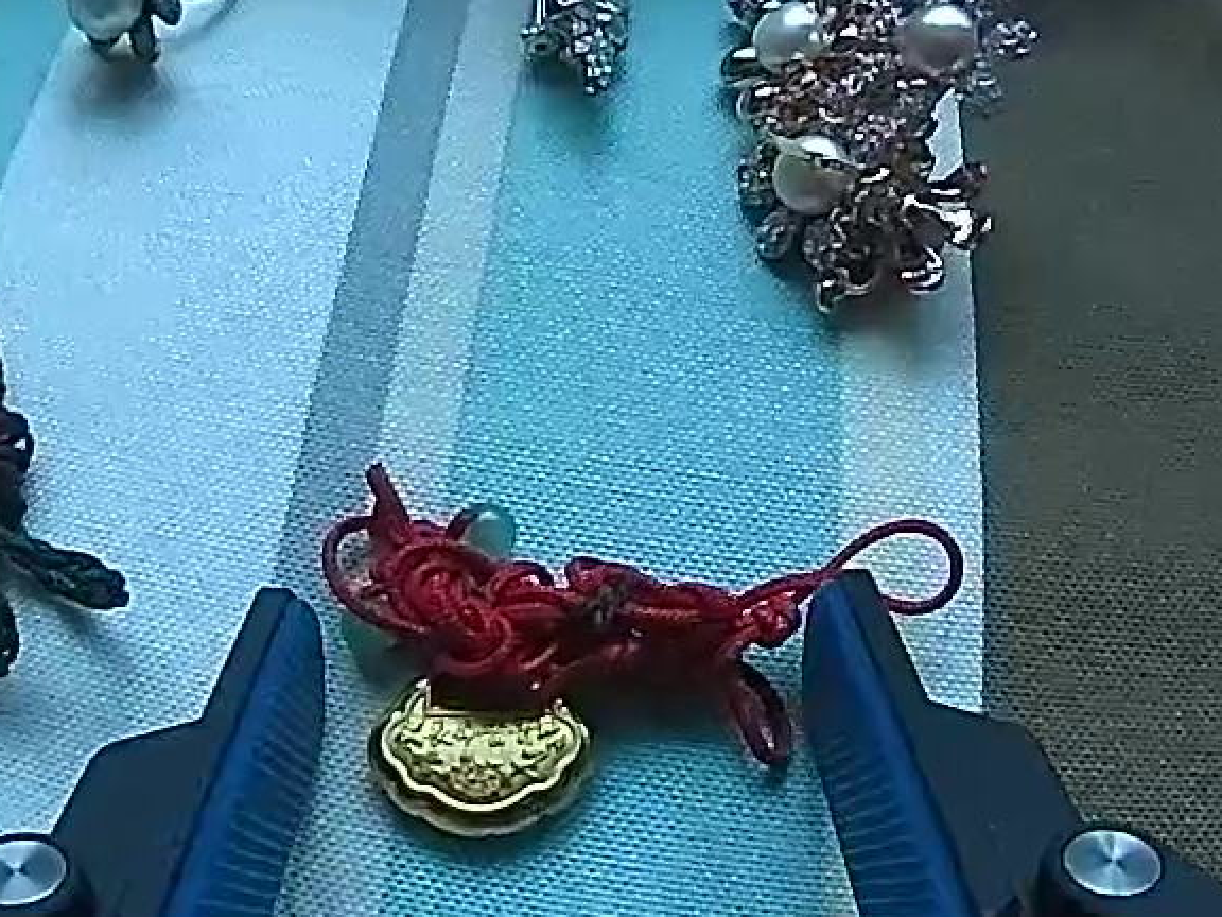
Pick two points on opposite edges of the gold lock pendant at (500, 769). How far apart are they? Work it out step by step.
True size: about 2.1 cm
Edges: (367, 751), (583, 781)
Apparent size = sqrt((583 - 367)^2 + (781 - 751)^2) = 218 px
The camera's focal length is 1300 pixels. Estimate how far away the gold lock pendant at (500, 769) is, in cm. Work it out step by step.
Distance from the camera = focal length * true size / apparent size = 1300 * 2.1 / 218 = 12.5 cm
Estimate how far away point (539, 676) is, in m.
0.12
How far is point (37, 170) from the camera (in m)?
0.16
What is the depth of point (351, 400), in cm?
14.4
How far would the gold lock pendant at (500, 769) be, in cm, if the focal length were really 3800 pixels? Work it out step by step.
Distance from the camera = focal length * true size / apparent size = 3800 * 2.1 / 218 = 36.6 cm
